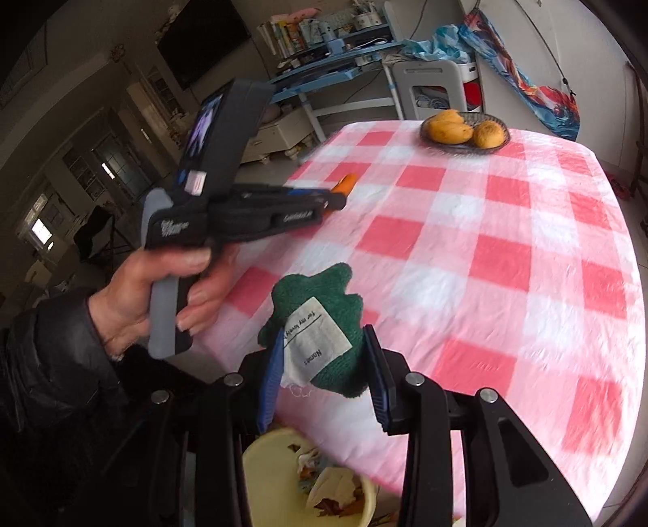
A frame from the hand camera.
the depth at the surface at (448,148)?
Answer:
0.29 meters.
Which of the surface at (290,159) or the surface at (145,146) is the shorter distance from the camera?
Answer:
The surface at (290,159).
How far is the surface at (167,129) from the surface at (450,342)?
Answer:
4.44 meters.
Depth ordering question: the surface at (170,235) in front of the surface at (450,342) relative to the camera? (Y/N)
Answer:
Y.
